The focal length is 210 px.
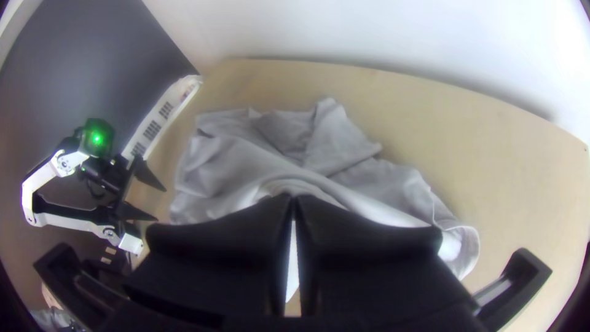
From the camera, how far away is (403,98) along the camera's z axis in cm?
35.4

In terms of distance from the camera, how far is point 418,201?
8.73 inches

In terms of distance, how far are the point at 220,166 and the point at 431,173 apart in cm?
36.3

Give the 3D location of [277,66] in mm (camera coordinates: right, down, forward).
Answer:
(-53, -218, 588)

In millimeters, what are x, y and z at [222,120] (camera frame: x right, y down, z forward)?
(-192, -54, 532)

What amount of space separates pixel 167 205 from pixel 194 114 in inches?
12.23

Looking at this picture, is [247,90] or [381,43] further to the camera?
[247,90]

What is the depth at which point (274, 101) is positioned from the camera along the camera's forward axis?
1.617 feet

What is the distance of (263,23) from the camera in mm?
649

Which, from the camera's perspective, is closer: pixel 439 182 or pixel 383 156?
pixel 439 182

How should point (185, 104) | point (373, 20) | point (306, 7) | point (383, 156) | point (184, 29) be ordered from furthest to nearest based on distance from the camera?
1. point (184, 29)
2. point (185, 104)
3. point (306, 7)
4. point (373, 20)
5. point (383, 156)

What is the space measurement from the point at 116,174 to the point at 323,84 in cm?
48.7

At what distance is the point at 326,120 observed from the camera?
0.363m

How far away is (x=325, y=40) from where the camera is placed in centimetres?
57.9

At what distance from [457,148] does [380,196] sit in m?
0.154

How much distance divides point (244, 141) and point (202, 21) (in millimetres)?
812

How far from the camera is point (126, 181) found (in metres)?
0.319

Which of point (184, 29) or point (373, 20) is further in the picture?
point (184, 29)

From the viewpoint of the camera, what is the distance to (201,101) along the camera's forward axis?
661mm

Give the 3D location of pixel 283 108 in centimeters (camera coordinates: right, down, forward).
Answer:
(-2.8, -7.2, 46.7)

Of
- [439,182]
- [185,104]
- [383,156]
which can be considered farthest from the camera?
[185,104]

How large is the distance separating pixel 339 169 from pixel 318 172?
3.2 cm

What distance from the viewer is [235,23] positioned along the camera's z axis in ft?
2.382
